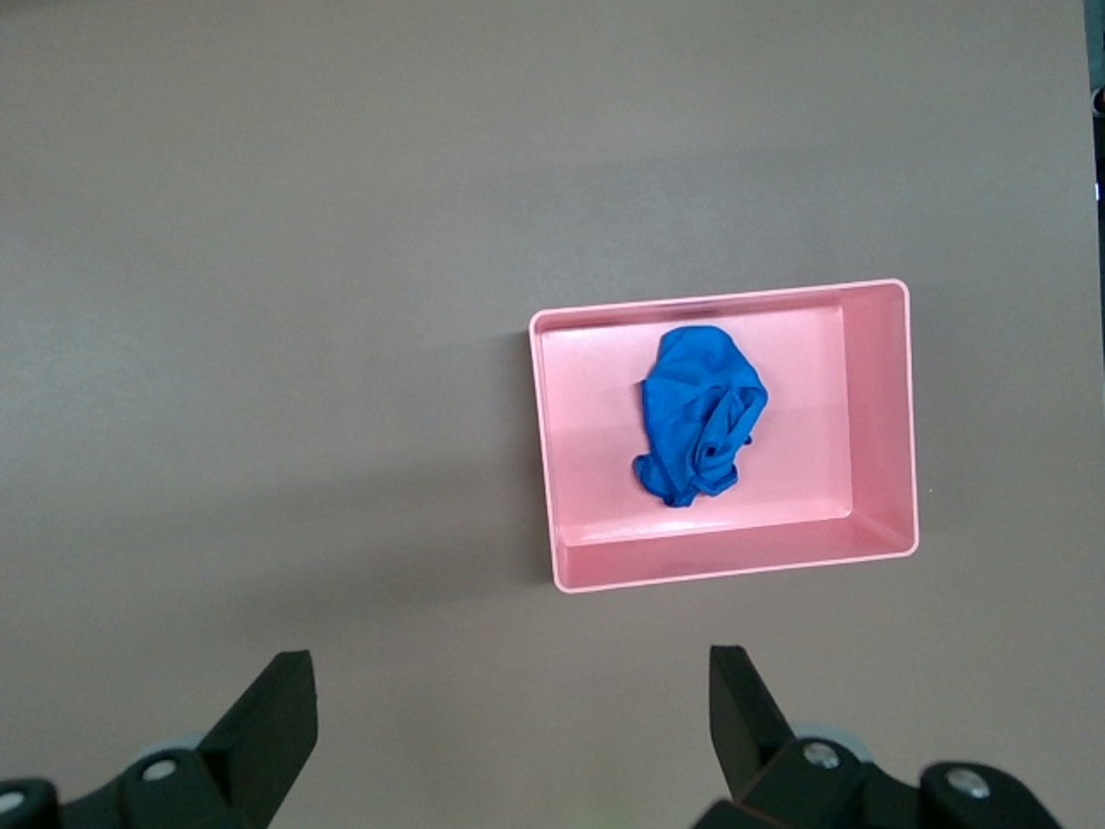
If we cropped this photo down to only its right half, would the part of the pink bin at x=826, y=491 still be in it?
Yes
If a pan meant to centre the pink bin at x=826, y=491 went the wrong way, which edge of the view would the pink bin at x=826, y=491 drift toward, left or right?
Right
